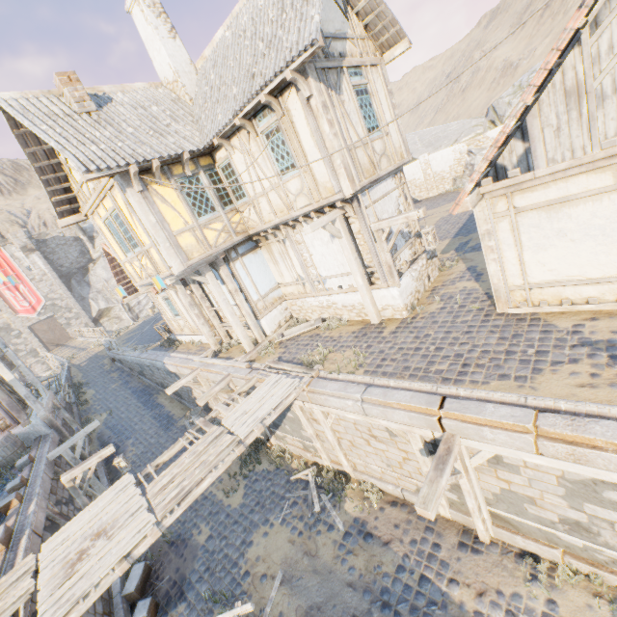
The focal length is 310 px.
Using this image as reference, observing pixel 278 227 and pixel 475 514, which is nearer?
pixel 475 514

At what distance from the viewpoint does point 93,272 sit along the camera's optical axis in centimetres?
4528

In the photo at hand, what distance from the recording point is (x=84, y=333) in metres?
36.9

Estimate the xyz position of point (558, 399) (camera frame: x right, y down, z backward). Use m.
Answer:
(3.99, 1.45, -4.92)

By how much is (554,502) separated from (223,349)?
11.4 m

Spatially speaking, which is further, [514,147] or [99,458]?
[99,458]

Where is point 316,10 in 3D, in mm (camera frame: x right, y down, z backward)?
(166, -6049, -6254)

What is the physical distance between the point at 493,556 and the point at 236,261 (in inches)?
418

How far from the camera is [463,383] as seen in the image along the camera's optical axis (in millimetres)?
6160

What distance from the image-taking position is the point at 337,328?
1077 cm

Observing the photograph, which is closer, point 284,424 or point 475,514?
point 475,514

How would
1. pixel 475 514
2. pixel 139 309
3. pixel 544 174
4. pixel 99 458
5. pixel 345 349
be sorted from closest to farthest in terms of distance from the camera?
pixel 544 174, pixel 475 514, pixel 345 349, pixel 99 458, pixel 139 309

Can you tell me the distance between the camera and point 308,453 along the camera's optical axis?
1024cm

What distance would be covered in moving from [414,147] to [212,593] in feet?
109

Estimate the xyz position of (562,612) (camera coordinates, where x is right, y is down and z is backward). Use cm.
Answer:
(429, 514, -521)

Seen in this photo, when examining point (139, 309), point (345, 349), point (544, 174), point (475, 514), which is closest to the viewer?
point (544, 174)

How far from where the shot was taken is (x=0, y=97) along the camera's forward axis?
26.9ft

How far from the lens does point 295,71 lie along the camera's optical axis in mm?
6863

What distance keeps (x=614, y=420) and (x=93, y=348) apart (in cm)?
3438

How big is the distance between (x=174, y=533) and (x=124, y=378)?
14.9 m

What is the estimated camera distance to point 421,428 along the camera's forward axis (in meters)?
6.04

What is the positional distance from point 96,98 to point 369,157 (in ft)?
28.6

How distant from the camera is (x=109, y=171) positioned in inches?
310
